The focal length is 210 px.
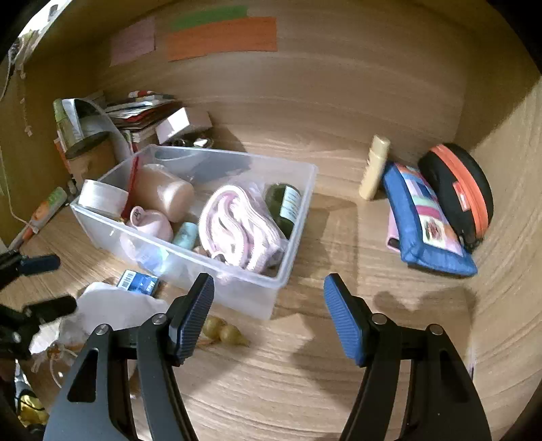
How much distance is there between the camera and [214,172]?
0.27 m

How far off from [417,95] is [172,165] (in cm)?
39.5

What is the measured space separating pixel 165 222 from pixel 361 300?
20.1 centimetres

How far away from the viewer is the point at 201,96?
1.011 feet

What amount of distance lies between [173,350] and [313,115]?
334 mm

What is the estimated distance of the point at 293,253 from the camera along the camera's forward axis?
0.13 metres

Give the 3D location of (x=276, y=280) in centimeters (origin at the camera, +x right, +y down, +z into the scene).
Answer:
(0.5, 3.2, 11.7)

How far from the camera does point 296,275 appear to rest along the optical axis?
0.21 meters

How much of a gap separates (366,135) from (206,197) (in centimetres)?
26.8

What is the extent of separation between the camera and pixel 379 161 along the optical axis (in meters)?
0.25

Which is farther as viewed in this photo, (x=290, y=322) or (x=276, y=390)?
(x=290, y=322)

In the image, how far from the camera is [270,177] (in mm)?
247

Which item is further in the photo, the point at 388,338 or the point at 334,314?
the point at 334,314

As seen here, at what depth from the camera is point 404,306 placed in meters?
0.17

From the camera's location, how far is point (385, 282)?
0.20 metres

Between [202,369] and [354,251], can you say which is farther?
[354,251]

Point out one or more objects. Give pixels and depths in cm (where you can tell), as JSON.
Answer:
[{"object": "white bag", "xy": [115, 309], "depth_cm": 12.9}, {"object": "small blue box", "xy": [138, 282], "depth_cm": 18.1}, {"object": "clear plastic container", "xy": [303, 190]}, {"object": "pink cup", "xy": [150, 221], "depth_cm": 19.7}, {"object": "beige bottle", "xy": [162, 192], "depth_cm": 21.7}, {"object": "cream tube", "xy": [374, 166], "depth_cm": 26.4}]

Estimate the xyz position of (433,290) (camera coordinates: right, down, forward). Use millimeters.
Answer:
(197, 77, 182)
